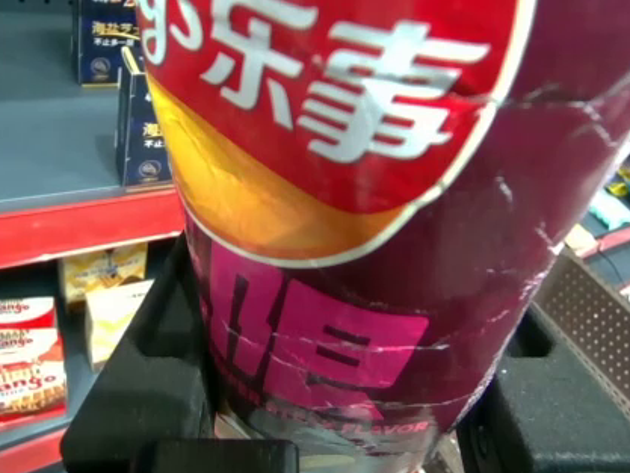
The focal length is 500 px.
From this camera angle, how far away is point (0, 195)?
33.8 cm

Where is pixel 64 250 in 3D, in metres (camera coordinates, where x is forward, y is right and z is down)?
(0.383, -0.201, 0.011)

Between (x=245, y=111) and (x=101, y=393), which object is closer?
(x=245, y=111)

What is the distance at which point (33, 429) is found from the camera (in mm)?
649

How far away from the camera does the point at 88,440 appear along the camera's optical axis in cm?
6.8

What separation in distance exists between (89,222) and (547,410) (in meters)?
0.37

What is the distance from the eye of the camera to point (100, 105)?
1.411ft

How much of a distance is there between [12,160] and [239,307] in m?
0.37

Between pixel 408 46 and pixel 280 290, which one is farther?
pixel 280 290

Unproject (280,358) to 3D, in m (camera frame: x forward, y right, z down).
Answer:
(0.069, -0.005, 0.017)

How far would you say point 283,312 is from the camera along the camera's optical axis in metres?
0.06

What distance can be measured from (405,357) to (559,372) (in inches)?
1.30

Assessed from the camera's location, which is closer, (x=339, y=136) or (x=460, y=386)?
(x=339, y=136)

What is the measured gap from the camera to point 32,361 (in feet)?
1.88

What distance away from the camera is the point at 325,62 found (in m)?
0.04

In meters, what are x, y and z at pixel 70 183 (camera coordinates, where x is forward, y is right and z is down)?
(0.366, -0.188, -0.041)

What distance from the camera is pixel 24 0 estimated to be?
49.9 centimetres

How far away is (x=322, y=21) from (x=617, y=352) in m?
0.64

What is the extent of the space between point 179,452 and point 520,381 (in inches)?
2.08

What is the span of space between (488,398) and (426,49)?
62 millimetres

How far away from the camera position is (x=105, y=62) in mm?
441
